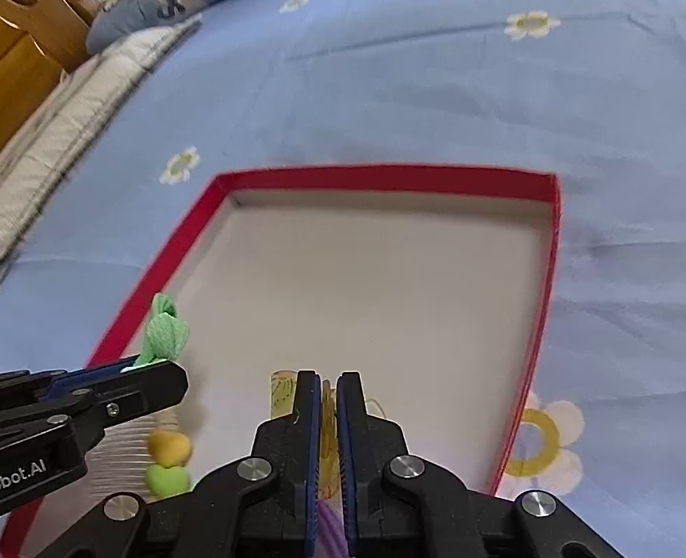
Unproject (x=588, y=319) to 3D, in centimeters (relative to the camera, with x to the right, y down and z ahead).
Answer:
(9.7, 1.6, 15.0)

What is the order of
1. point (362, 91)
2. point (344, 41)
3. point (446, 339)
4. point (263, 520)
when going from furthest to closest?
1. point (344, 41)
2. point (362, 91)
3. point (446, 339)
4. point (263, 520)

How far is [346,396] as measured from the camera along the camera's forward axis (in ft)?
0.350

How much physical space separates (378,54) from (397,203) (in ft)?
0.595

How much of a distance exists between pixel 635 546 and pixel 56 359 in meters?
0.360

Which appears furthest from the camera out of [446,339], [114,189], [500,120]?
[114,189]

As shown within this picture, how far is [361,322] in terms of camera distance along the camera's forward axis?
19.1 cm

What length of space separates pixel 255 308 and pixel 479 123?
0.166m

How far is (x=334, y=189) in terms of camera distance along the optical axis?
0.773 feet

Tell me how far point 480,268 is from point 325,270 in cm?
7.8

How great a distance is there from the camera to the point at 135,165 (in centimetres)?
40.3

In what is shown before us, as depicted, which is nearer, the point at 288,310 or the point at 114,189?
the point at 288,310

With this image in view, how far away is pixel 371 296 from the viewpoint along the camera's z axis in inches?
7.76

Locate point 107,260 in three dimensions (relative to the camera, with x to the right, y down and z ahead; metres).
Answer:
(-0.193, -0.015, 0.316)

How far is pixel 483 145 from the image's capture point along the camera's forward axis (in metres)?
0.223

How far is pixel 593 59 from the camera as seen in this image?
22.2 centimetres

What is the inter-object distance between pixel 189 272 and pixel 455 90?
0.209m

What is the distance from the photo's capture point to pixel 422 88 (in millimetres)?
273

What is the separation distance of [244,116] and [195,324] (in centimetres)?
20.8

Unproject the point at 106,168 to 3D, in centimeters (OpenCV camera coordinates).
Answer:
(-27.8, -13.1, 44.1)

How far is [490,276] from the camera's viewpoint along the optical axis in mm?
178

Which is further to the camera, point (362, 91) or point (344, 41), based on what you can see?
point (344, 41)

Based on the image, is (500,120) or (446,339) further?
(500,120)
